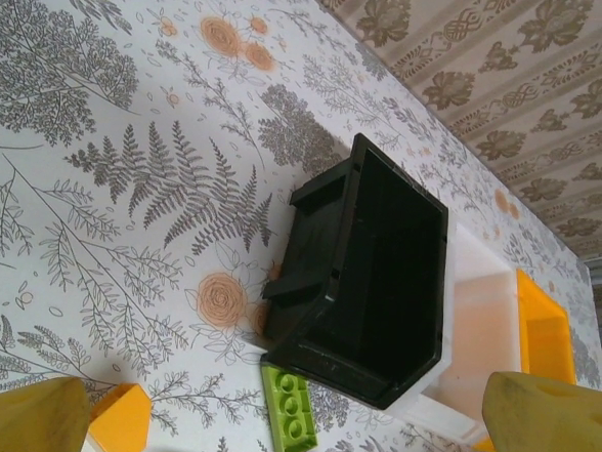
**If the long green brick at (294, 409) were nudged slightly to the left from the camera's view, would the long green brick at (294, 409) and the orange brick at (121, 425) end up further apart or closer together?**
Closer together

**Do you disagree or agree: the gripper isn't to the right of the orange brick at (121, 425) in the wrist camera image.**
Disagree

